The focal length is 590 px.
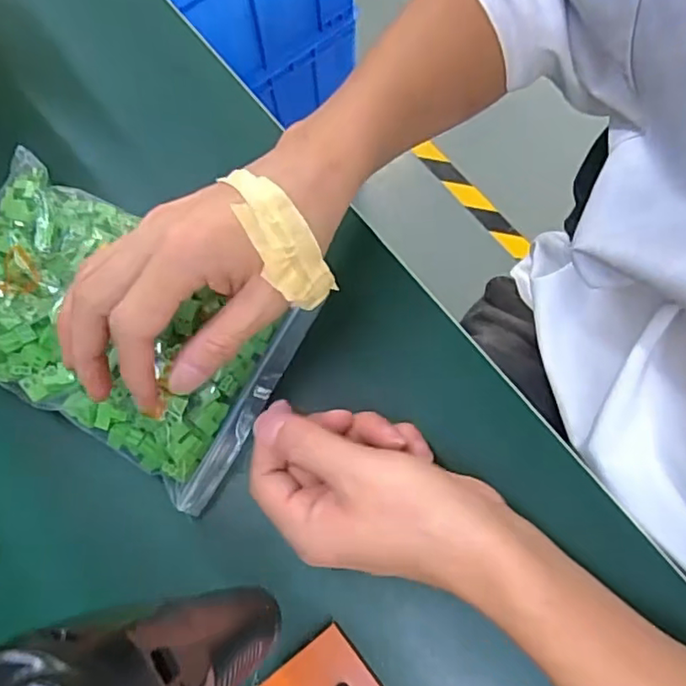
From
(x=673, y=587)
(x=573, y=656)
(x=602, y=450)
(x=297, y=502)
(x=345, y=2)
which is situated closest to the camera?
(x=573, y=656)

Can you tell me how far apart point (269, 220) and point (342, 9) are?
3.150ft

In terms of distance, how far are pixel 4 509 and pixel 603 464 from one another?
38.6 cm

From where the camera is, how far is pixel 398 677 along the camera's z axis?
1.024 ft

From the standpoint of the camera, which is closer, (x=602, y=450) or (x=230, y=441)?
(x=230, y=441)

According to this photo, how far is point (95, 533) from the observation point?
346 millimetres

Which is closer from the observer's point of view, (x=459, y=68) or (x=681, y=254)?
(x=681, y=254)

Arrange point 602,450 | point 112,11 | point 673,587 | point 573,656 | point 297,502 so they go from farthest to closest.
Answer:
1. point 112,11
2. point 602,450
3. point 673,587
4. point 297,502
5. point 573,656

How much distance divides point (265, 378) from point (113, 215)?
146 millimetres

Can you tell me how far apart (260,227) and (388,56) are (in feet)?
0.426

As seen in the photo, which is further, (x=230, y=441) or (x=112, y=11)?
(x=112, y=11)

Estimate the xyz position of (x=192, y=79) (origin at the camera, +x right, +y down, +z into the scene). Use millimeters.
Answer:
(-111, -193, 450)

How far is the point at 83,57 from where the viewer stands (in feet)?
1.556

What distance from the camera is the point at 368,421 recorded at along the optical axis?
0.318m

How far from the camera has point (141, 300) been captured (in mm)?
261

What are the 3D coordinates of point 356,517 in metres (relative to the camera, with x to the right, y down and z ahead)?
(0.006, 0.081, 0.268)

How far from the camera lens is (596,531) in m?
0.346

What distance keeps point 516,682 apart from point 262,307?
0.814ft

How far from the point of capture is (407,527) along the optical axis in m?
0.260

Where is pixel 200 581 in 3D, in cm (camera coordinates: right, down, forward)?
(-8.2, 13.7, 33.0)

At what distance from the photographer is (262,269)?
0.276 meters

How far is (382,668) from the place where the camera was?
0.313m
